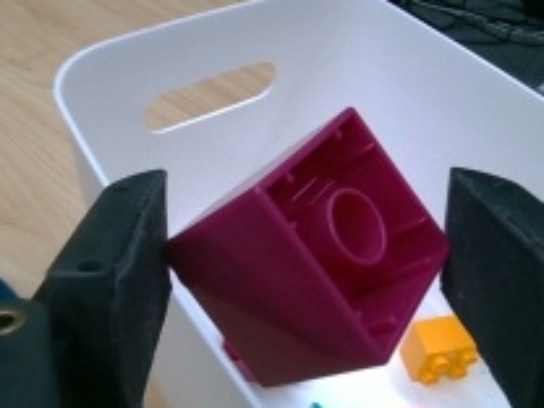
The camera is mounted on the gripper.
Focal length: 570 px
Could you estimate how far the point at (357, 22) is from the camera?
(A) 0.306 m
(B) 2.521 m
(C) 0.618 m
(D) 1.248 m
(A) 0.306 m

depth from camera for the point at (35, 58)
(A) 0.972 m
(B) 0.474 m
(B) 0.474 m

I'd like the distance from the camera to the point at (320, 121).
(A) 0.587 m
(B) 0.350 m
(B) 0.350 m

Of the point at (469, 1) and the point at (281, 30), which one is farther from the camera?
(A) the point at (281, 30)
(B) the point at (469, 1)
(B) the point at (469, 1)

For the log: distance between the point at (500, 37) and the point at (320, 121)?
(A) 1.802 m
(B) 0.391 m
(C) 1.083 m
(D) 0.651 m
(A) 1.802 m

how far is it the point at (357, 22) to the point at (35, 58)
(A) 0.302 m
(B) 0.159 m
(A) 0.302 m

